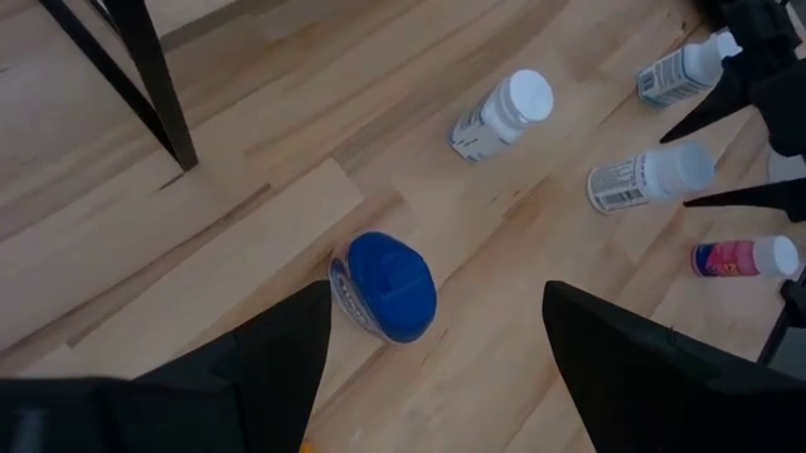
If a vertical crop line were drawn between the white cap located at <776, 258> and the white-capped white bottle located at <519, 105>, which side, left or right, should you keep to retain the white cap located at <776, 258>?
Answer: Right
Listing them left to right as the camera sees them, which should I name first, the white cap located at <776, 258> or the white-capped white bottle located at <519, 105>?
Answer: The white-capped white bottle
A scanner reads this picture one horizontal line at a time, beginning with the bottom line. Which of the white cap located at <776, 258> or the white-capped white bottle located at <519, 105> does it reach first?
Answer: The white cap
